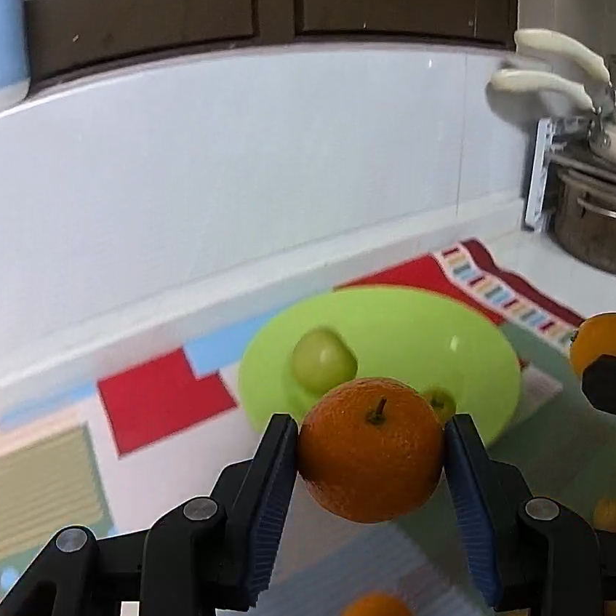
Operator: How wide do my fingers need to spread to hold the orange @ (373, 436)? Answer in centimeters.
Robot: 4
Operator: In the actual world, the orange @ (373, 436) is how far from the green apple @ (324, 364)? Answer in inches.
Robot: 9
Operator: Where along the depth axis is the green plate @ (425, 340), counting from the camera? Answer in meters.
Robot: 0.39
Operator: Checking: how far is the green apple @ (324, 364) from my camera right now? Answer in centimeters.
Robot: 32
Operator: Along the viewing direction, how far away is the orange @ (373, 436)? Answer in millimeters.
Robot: 102
